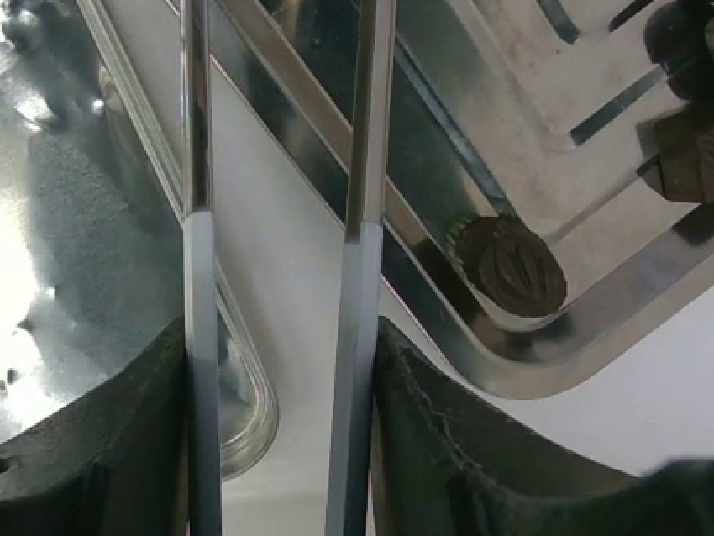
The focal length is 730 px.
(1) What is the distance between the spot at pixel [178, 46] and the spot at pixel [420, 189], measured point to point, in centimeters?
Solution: approx. 8.1 centimeters
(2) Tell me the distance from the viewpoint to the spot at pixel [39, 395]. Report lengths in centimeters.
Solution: approx. 20.8 centimeters
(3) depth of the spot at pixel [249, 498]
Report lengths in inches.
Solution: approx. 9.4 inches
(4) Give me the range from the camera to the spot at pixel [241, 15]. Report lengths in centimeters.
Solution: approx. 18.9 centimeters
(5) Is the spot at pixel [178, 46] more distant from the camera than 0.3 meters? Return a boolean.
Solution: false
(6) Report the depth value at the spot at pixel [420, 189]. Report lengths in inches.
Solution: approx. 8.7 inches
